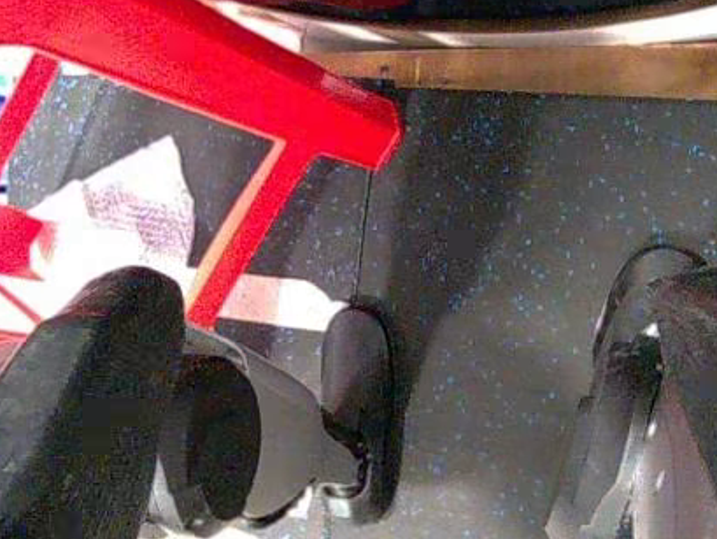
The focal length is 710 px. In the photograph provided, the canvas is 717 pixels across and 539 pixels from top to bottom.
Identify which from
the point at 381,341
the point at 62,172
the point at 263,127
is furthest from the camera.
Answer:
the point at 62,172

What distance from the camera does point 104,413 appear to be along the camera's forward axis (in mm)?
68

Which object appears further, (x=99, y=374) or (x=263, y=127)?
(x=263, y=127)

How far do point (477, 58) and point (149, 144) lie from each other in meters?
0.405

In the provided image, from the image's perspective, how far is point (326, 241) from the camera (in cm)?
69.3

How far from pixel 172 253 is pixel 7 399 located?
2.618ft

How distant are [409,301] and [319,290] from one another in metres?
0.095

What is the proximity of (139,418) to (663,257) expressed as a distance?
0.561 meters

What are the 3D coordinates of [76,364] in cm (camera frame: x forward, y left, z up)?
(6.8, 2.7, -0.9)

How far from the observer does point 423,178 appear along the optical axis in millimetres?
649

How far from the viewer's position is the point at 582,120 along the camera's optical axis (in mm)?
607

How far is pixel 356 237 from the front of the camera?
2.231 ft

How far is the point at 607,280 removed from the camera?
598 millimetres

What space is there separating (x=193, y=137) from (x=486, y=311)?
0.397 meters

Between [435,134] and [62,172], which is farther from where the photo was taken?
[62,172]

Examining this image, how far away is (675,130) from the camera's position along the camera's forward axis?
58.6 centimetres

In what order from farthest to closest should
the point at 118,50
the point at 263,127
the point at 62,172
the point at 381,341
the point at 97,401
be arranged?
the point at 62,172
the point at 381,341
the point at 263,127
the point at 118,50
the point at 97,401

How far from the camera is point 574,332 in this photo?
1.984 ft

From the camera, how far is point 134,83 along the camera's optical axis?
407 millimetres

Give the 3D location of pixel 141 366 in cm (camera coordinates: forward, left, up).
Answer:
(8.1, 2.5, -1.1)

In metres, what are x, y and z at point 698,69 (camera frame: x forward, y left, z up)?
(0.599, -0.278, 0.164)

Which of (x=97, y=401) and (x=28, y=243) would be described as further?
(x=28, y=243)
